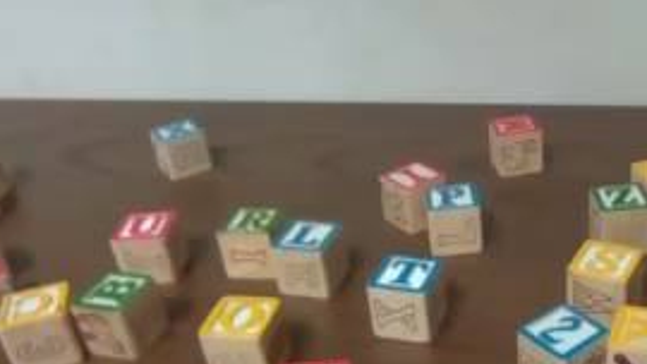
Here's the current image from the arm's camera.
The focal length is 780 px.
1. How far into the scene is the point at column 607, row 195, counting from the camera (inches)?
I'd estimate 15.9 inches.
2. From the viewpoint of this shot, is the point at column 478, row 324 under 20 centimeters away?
No.
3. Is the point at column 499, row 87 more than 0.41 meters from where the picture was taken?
Yes.
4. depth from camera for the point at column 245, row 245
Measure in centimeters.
Somewhere near 43.3 centimeters.
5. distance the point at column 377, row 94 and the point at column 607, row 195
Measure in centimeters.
My estimate is 28.1 centimeters.
